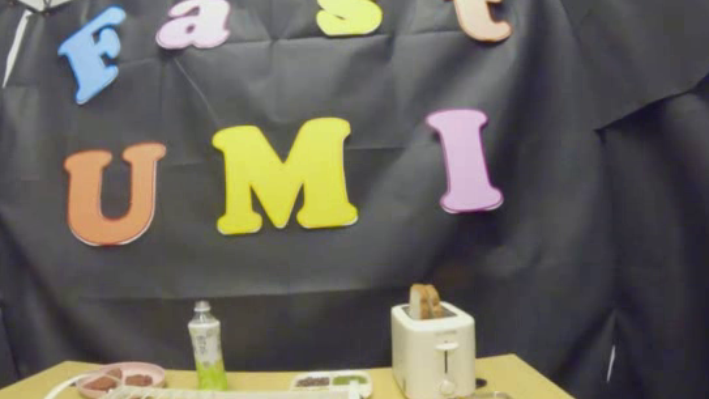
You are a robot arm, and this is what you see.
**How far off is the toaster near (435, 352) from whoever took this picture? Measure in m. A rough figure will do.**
I'd estimate 0.64 m.

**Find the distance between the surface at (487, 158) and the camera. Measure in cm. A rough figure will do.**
The camera is 106 cm from the surface at (487, 158).

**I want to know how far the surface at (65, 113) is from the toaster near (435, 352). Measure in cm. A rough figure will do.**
About 124 cm.

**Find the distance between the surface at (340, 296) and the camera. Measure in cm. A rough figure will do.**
It's roughly 98 cm from the lens.

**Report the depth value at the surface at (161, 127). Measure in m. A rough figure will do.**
1.04 m, roughly.

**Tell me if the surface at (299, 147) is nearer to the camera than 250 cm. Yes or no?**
Yes

